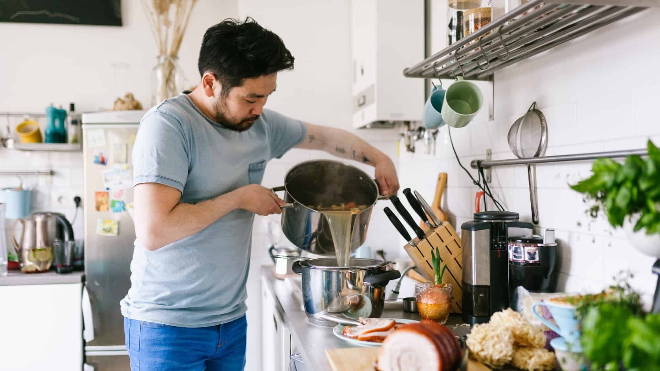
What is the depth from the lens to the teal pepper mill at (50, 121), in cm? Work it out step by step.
Opposite edges: (51, 105), (51, 143)
Real size parallel to the image plane ≈ 21.9 cm
Size in pixels = 143 - 105 = 38 px
Focal length ≈ 530 px
Distance from the camera = focal length × real size / size in pixels = 530 × 21.9 / 38 = 305.4 cm
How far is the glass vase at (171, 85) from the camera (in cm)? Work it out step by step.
Opposite edges: (159, 56), (158, 104)
Real size parallel to the image plane ≈ 26.3 cm
Size in pixels = √((159 - 158)² + (104 - 56)²) = 48 px
Distance from the camera = focal length × real size / size in pixels = 530 × 26.3 / 48 = 290.4 cm
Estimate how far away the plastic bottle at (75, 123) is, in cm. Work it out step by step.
Opposite edges: (74, 103), (74, 143)
Real size parallel to the image plane ≈ 24.3 cm
Size in pixels = 143 - 103 = 40 px
Distance from the camera = focal length × real size / size in pixels = 530 × 24.3 / 40 = 322.0 cm
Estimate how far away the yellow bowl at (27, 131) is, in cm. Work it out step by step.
Opposite edges: (15, 131), (40, 131)
Real size parallel to the image plane ≈ 14.5 cm
Size in pixels = 40 - 15 = 25 px
Distance from the camera = focal length × real size / size in pixels = 530 × 14.5 / 25 = 307.4 cm
